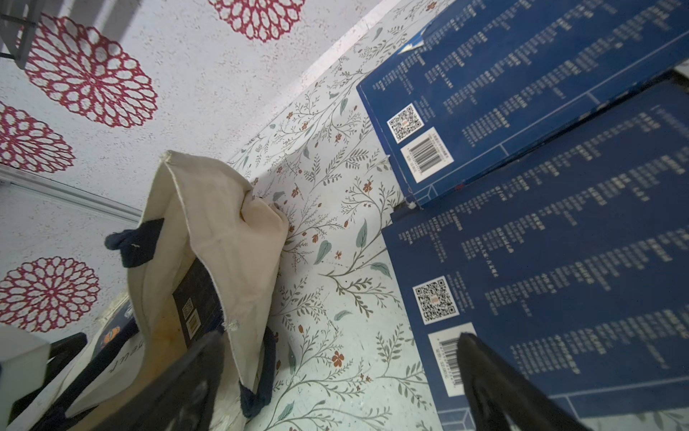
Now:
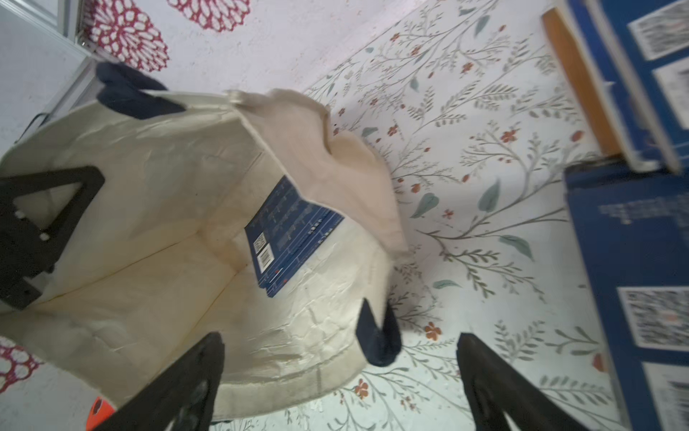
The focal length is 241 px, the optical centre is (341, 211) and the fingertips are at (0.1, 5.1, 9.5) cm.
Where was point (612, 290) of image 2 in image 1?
[411, 290]
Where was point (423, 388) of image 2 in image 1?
[336, 413]
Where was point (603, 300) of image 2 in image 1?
[406, 298]
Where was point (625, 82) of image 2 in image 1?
[393, 155]
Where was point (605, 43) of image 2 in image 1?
[381, 132]
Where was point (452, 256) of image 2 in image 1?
[344, 290]
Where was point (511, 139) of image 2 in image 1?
[369, 189]
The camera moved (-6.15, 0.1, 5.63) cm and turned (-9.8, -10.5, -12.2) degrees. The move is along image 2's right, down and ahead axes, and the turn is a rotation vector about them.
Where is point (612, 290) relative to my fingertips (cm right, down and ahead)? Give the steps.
Same point in image 1: (411, 290)
Lens distortion: small
Without the rotation = (411, 290) rotated by (9.8, 10.5, 12.2) degrees = (442, 268)
Parallax in x = 442 - 612 = -170 px
Pixels from centre = 442 - 341 = 101 px
Depth = (focal length * move right - pixels from centre * move ahead) / parallax = (241 * (-6.15) - 101 * 5.63) / (-170) = (-1482.15 - 568.63) / (-170) = -2050.78 / (-170) = 12.1 cm
Right of the camera ~ 13.6 cm
Down from the camera ~ 3.7 cm
From the fingertips = (right, down, depth) - fingertips = (13.6, 3.7, 12.1) - (0.1, 5.1, 9.5) = (13.5, -1.4, 2.6) cm
If I closed now, would that point be between the fingertips? no
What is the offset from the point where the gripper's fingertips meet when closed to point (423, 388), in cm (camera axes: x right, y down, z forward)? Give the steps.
Same point in image 1: (336, 413)
Lens distortion: small
Without the rotation = (336, 413) rotated by (9.8, 10.5, 12.2) degrees = (344, 351)
Parallax in x = 344 - 423 = -79 px
Pixels from centre = 344 - 341 = 3 px
Depth = (focal length * move right - pixels from centre * move ahead) / parallax = (241 * (-6.15) - 3 * 5.63) / (-79) = (-1482.15 - 16.89) / (-79) = -1499.04 / (-79) = 19.0 cm
Right of the camera ~ 6.5 cm
Down from the camera ~ 13.0 cm
From the fingertips = (right, down, depth) - fingertips = (6.5, 13.0, 19.0) - (0.1, 5.1, 9.5) = (6.4, 7.9, 9.5) cm
If I closed now, would that point be between the fingertips? no
